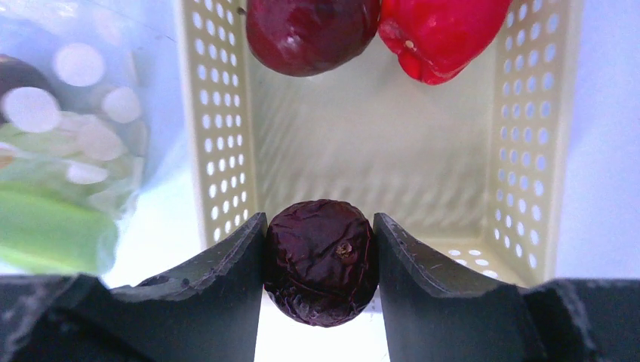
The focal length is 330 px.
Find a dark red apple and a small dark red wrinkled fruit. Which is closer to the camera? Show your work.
Dark red apple: at (307, 34), depth ≈ 19.0 cm
Small dark red wrinkled fruit: at (321, 246), depth ≈ 11.1 cm
Depths: 11.1 < 19.0
Answer: small dark red wrinkled fruit
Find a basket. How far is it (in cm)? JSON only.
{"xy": [441, 154], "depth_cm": 25.3}
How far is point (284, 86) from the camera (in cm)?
25.9
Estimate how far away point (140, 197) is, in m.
0.295
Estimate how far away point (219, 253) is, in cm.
9.2
